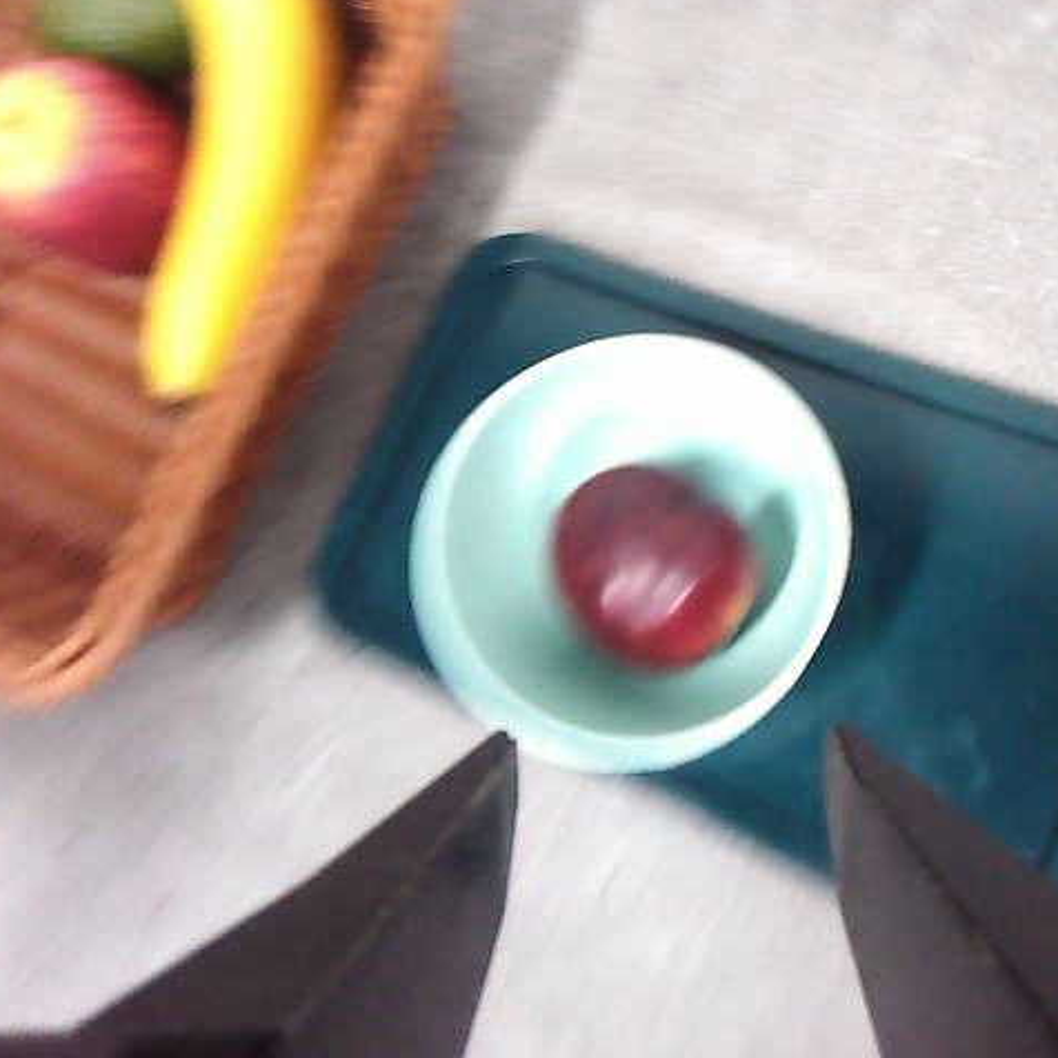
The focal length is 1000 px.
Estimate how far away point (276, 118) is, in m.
0.336
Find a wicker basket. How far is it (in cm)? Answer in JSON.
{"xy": [94, 496], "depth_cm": 37.9}
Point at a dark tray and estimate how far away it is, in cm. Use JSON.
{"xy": [1036, 547], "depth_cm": 30.6}
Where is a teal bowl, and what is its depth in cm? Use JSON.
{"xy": [681, 403], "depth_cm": 31.1}
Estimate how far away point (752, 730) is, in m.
0.315
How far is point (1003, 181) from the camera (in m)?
0.336
